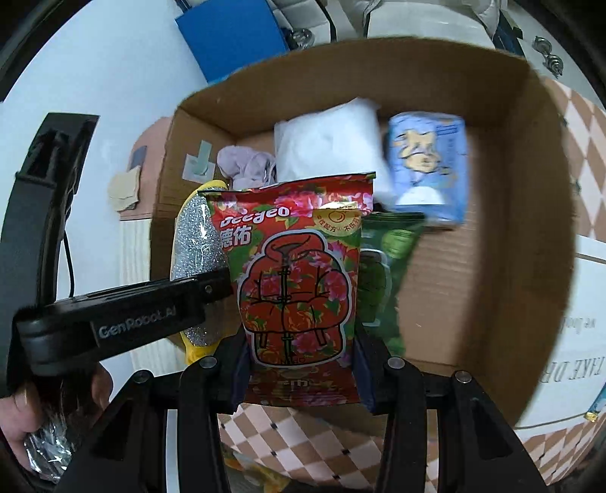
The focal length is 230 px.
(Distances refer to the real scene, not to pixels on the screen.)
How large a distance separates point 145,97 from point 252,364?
773 mm

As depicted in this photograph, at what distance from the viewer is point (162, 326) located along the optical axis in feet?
0.281

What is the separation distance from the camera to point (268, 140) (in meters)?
0.267

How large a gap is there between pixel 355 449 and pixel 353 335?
0.296m

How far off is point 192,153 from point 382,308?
264 mm

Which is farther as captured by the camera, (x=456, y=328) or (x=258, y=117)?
(x=258, y=117)

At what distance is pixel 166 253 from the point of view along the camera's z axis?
23.4cm

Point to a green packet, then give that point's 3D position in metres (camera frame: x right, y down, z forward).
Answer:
(383, 266), at (0.062, 0.006, 0.172)

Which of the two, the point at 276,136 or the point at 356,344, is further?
the point at 276,136

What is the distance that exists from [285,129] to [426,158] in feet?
0.453

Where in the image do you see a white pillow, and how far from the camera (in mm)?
(330, 144), 174 mm

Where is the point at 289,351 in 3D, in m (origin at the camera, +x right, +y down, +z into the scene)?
(-0.005, 0.039, 0.093)

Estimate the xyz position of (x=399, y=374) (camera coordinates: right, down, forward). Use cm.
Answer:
(3.3, 3.9, 6.7)

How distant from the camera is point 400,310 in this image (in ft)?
0.699

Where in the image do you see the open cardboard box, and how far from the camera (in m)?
[492, 266], 0.167 m

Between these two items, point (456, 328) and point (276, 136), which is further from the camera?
point (276, 136)

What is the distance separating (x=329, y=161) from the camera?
177 mm

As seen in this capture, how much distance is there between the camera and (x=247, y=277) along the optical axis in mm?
88

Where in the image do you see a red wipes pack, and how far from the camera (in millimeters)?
(299,281), 88 millimeters

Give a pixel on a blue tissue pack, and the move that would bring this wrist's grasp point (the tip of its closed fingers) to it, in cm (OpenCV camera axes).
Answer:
[428, 167], offset (10.8, -11.5, 4.0)

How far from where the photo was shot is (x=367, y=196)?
0.090 m

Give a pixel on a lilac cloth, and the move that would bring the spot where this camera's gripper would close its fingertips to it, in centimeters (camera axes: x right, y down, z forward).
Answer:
(246, 167), offset (-6.1, -13.4, 10.5)

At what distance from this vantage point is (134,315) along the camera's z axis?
7.2 centimetres
